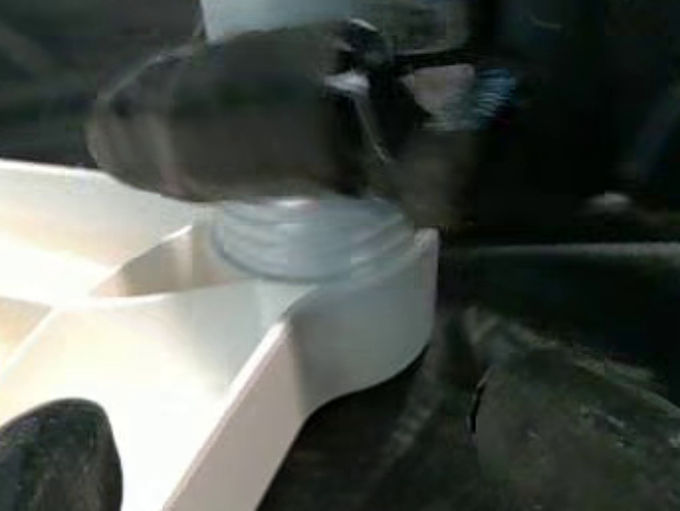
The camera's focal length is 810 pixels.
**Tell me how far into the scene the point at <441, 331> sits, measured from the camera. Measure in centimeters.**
Roughly 19.3 cm from the viewpoint.

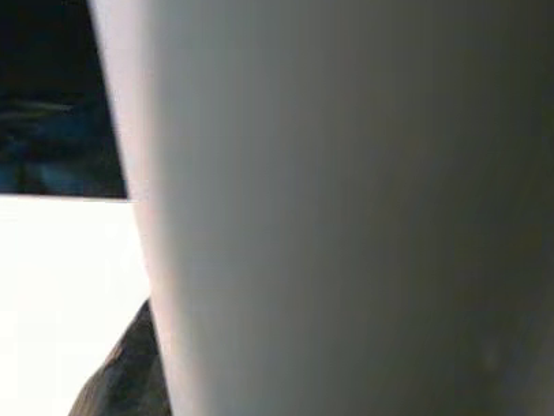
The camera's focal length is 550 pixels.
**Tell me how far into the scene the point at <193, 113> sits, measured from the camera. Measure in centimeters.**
Roughly 5.0 cm from the viewpoint.

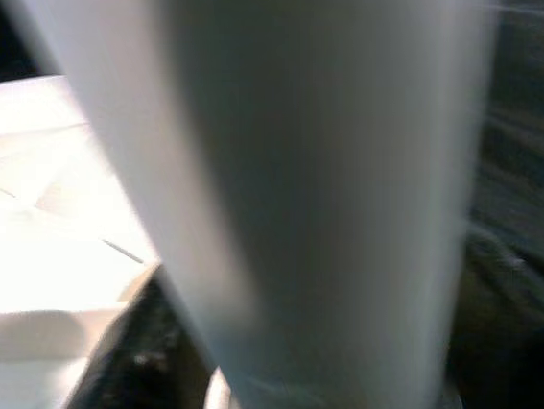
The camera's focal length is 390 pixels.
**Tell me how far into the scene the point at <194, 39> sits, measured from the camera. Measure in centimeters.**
Roughly 4.7 cm from the viewpoint.

